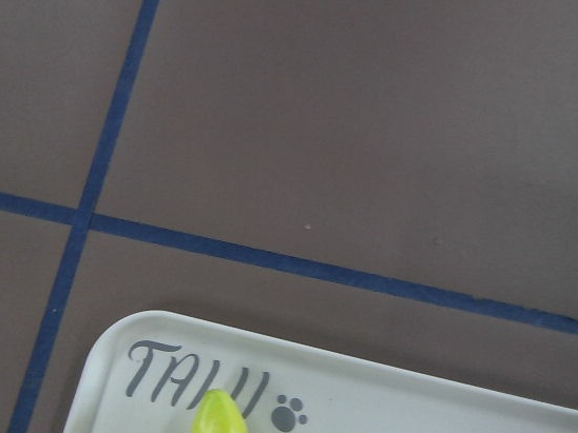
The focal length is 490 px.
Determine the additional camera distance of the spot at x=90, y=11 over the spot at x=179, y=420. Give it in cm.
~4.2 cm
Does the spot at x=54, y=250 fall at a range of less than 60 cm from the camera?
yes
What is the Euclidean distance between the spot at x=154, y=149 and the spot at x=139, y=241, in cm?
~5.6 cm
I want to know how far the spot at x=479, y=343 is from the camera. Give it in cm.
~28.8 cm
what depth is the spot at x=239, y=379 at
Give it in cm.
~27.1 cm
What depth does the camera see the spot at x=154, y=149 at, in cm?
~29.3 cm
